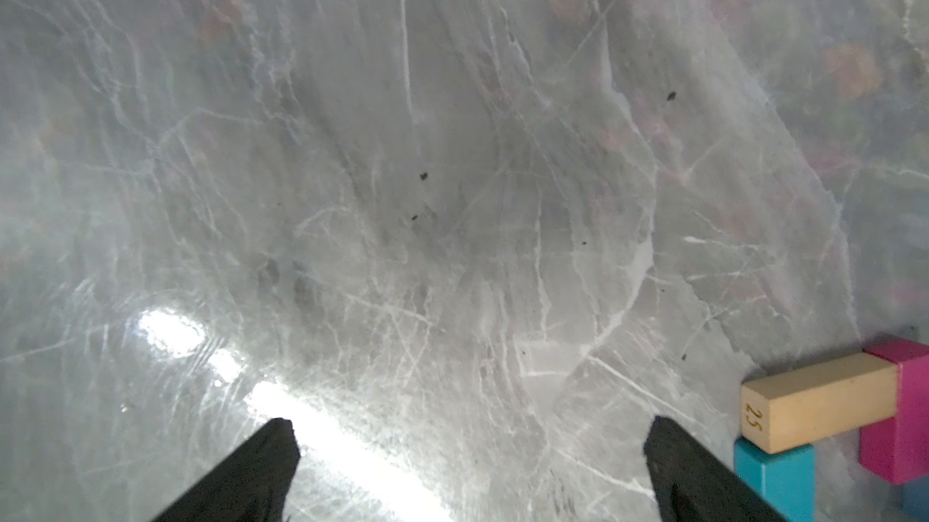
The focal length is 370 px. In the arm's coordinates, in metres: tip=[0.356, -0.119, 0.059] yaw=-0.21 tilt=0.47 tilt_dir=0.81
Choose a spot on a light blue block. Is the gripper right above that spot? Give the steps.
Light blue block: pixel (779, 476)
Going straight down, the gripper lands at: (450, 359)
Error right in the picture: about 0.145 m
Error up in the picture: about -0.059 m
Picture right, in the arm's axes = (cos(yaw), sin(yaw)) = (cos(-0.21), sin(-0.21)) = (0.978, -0.208)
Picture up, in the arm's axes = (-sin(yaw), cos(yaw)) = (0.208, 0.978)
Move = error right * picture right + error up * picture up = 0.145 * (0.978, -0.208) + (-0.059) * (0.208, 0.978) = (0.130, -0.088) m
Target = tip + move = (0.356, -0.119) + (0.130, -0.088) = (0.486, -0.207) m
Distance to move = sqrt(0.130^2 + (-0.088)^2) = 0.157 m
Lined up (within 0.02 m)? 0.157 >= 0.02, so no
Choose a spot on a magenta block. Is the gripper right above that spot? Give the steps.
Magenta block: pixel (900, 441)
Going straight down, the gripper lands at: (450, 359)
Error right in the picture: about 0.216 m
Error up in the picture: about -0.054 m
Picture right, in the arm's axes = (cos(yaw), sin(yaw)) = (cos(-0.21), sin(-0.21)) = (0.978, -0.208)
Picture up, in the arm's axes = (-sin(yaw), cos(yaw)) = (0.208, 0.978)
Move = error right * picture right + error up * picture up = 0.216 * (0.978, -0.208) + (-0.054) * (0.208, 0.978) = (0.200, -0.098) m
Target = tip + move = (0.356, -0.119) + (0.200, -0.098) = (0.556, -0.217) m
Distance to move = sqrt(0.200^2 + (-0.098)^2) = 0.223 m
Lined up (within 0.02 m)? 0.223 >= 0.02, so no
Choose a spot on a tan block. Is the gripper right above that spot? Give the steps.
Tan block: pixel (804, 405)
Going straight down, the gripper lands at: (450, 359)
Error right in the picture: about 0.156 m
Error up in the picture: about -0.030 m
Picture right, in the arm's axes = (cos(yaw), sin(yaw)) = (cos(-0.21), sin(-0.21)) = (0.978, -0.208)
Picture up, in the arm's axes = (-sin(yaw), cos(yaw)) = (0.208, 0.978)
Move = error right * picture right + error up * picture up = 0.156 * (0.978, -0.208) + (-0.030) * (0.208, 0.978) = (0.146, -0.062) m
Target = tip + move = (0.356, -0.119) + (0.146, -0.062) = (0.502, -0.181) m
Distance to move = sqrt(0.146^2 + (-0.062)^2) = 0.159 m
Lined up (within 0.02 m)? 0.159 >= 0.02, so no
